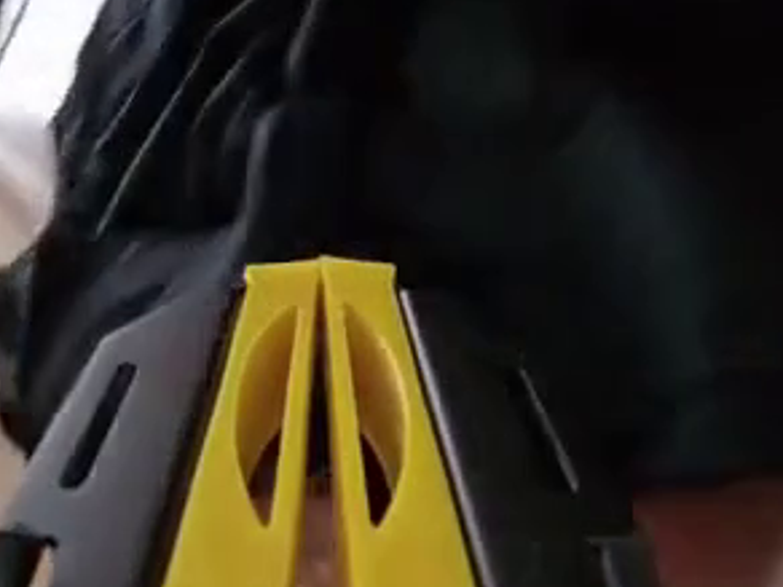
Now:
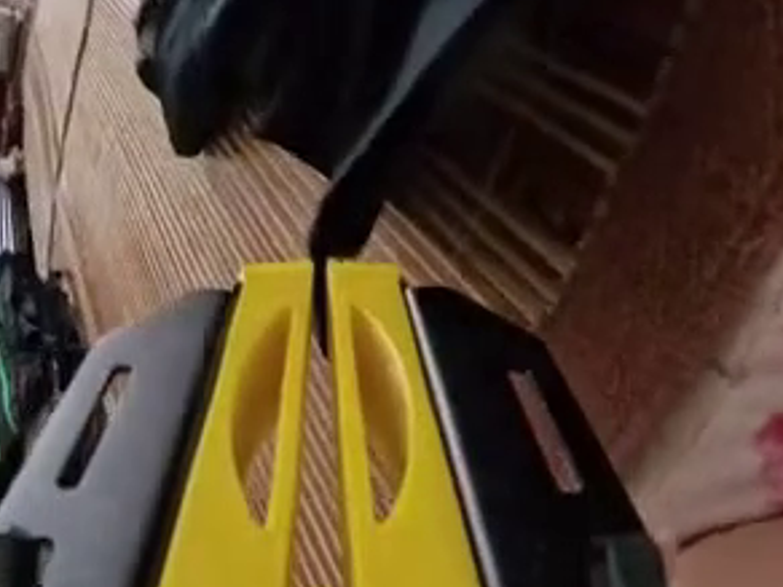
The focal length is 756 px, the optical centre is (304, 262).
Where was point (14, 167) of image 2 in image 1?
out of view
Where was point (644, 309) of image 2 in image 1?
out of view
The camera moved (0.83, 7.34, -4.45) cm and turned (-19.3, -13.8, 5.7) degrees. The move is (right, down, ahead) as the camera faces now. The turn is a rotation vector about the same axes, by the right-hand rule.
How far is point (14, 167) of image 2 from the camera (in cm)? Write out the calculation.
In image 1: out of view, so can't triangulate
Estimated depth: about 226.8 cm
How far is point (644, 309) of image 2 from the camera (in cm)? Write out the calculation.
In image 1: out of view, so can't triangulate
Estimated depth: about 23.0 cm
